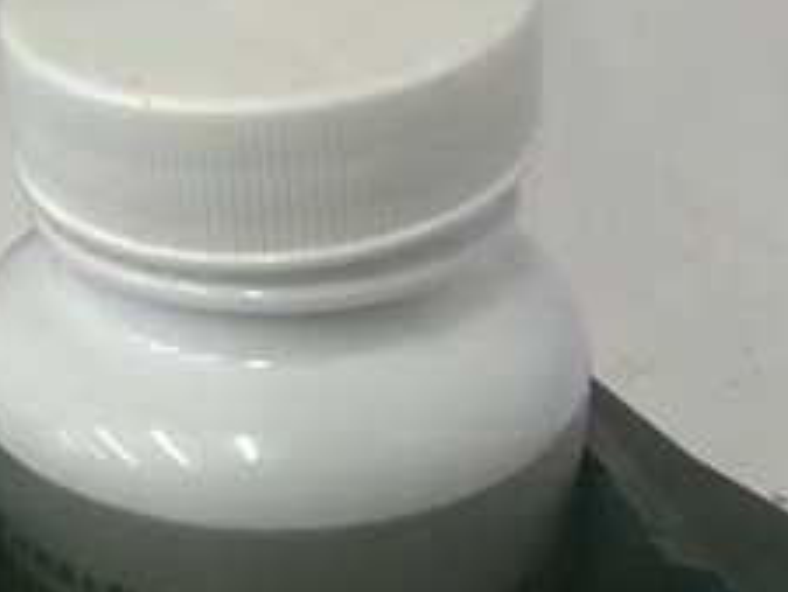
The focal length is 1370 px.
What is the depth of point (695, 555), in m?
0.089
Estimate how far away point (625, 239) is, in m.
0.409
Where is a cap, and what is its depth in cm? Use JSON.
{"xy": [285, 82], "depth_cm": 8.5}
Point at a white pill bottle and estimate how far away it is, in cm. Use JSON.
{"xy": [278, 348], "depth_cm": 9.2}
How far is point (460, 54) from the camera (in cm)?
8.8
